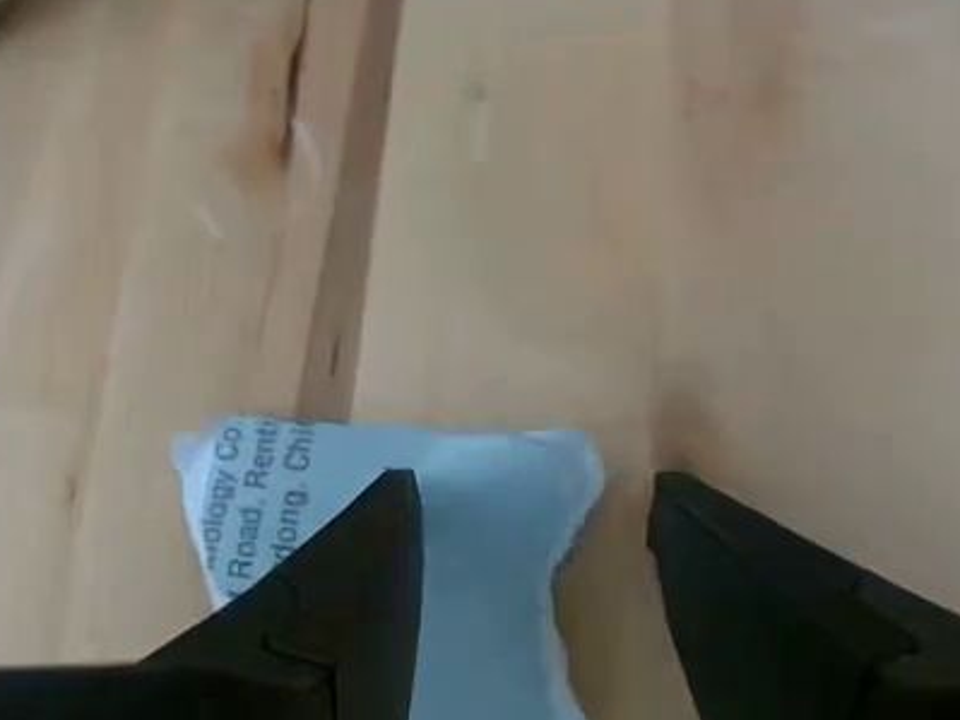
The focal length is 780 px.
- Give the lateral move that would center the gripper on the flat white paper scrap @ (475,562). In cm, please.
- left by 1.0 cm
